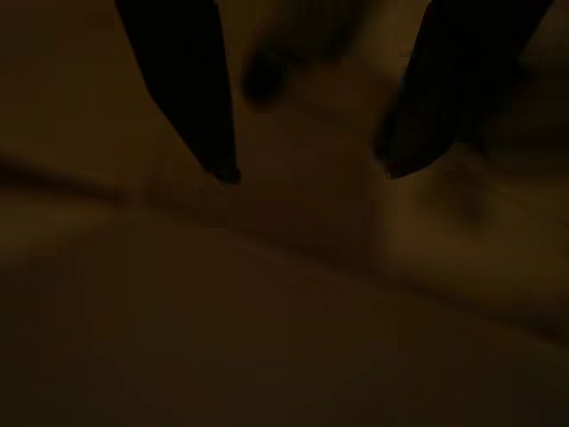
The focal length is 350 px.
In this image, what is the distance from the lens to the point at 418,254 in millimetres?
848

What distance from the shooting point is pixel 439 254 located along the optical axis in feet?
2.839

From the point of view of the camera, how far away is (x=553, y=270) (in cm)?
84.6

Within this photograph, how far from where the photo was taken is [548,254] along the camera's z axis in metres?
0.840

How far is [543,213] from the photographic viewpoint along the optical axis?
0.813m

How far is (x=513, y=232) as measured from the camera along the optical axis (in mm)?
826

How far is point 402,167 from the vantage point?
102 mm

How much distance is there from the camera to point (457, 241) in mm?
890

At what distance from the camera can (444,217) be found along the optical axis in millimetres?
836
